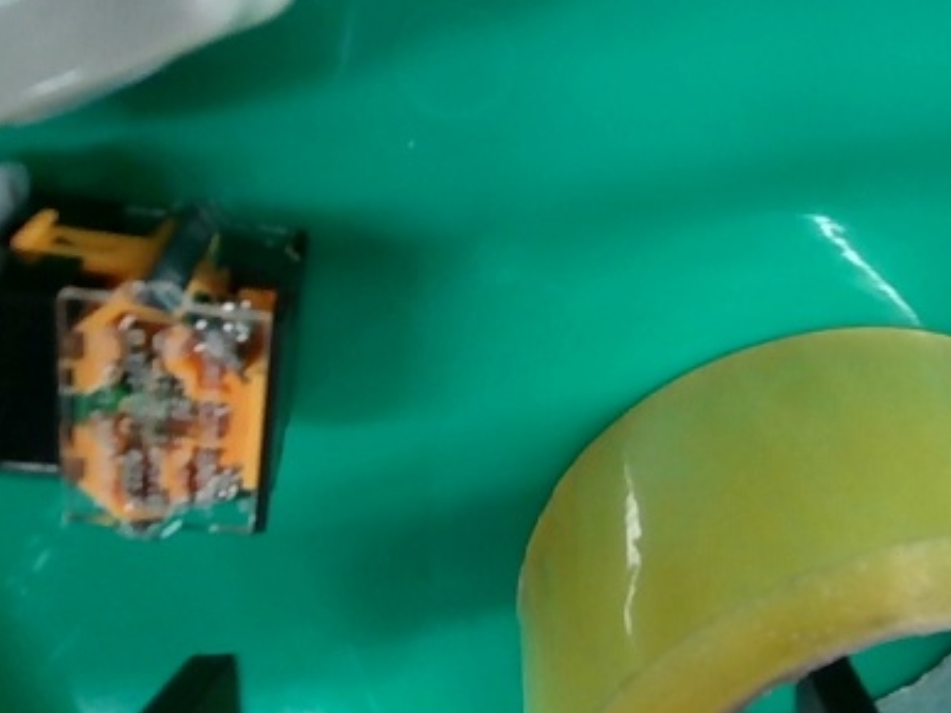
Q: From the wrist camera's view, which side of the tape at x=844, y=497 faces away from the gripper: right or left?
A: right
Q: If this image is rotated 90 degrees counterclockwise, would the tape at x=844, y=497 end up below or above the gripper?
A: above
